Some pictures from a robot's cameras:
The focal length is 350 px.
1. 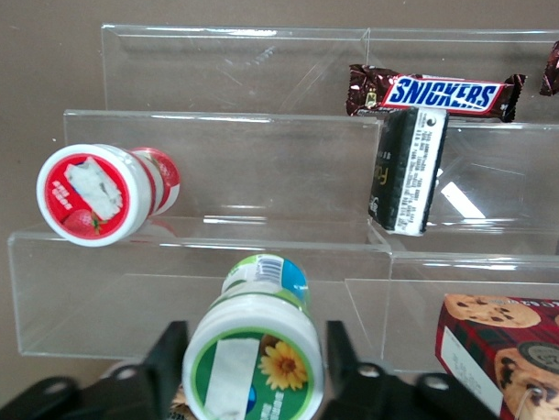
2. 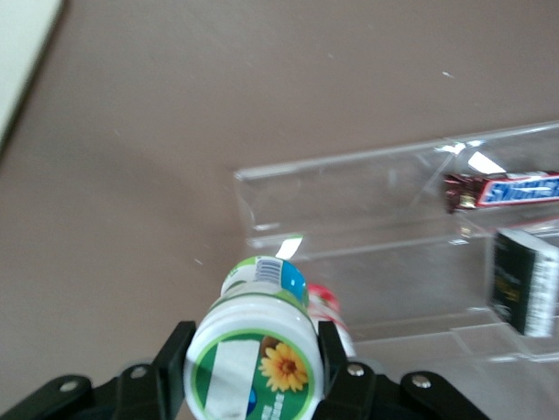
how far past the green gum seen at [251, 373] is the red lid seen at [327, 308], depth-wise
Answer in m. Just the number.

0.17

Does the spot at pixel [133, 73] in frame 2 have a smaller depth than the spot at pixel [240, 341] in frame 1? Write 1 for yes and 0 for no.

0

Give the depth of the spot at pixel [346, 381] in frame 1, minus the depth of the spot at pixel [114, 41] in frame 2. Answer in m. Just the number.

-0.28

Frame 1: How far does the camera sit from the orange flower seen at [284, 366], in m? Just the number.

0.13

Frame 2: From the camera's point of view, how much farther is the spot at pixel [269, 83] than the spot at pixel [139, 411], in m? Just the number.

0.30

